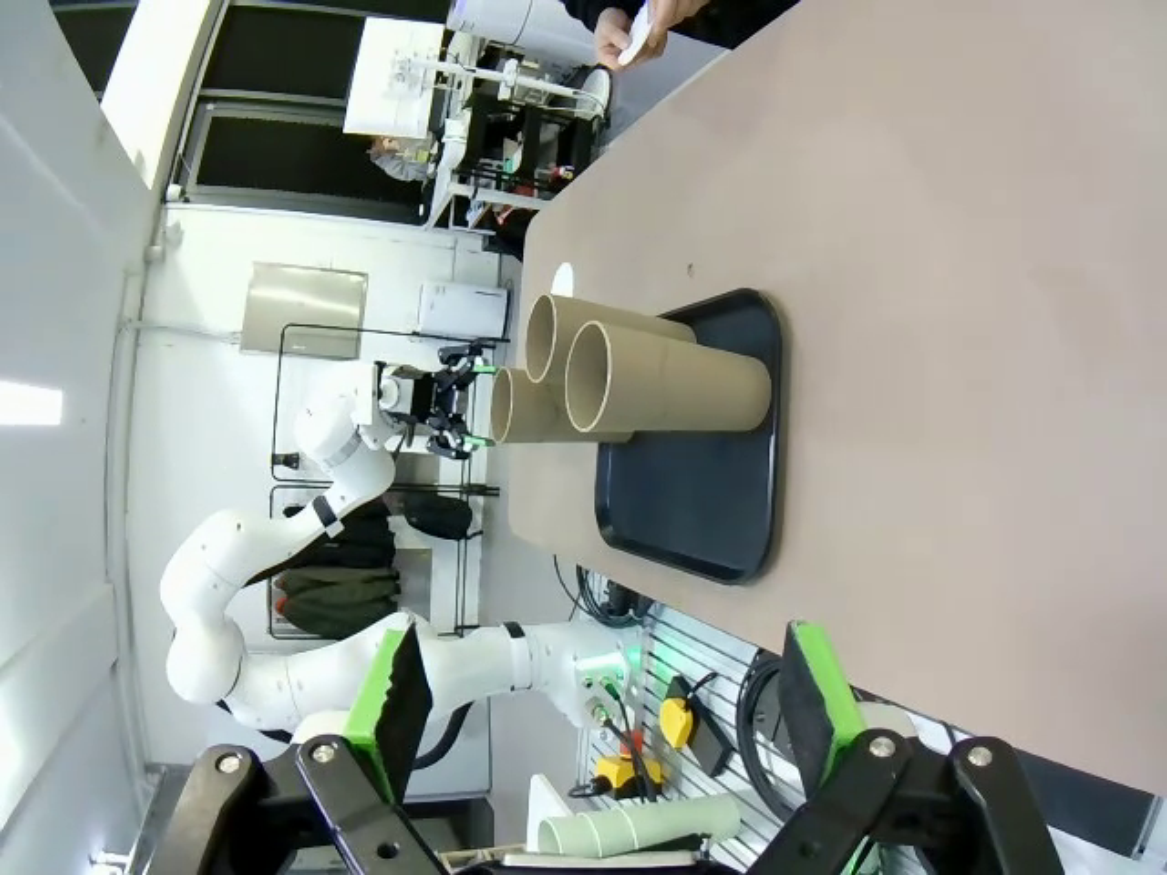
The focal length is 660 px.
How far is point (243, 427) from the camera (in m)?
3.84
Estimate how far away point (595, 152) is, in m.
3.08
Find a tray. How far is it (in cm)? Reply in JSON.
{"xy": [686, 500], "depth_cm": 65.8}
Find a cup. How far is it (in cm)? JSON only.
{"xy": [633, 381], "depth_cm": 47.8}
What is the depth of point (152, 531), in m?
3.63
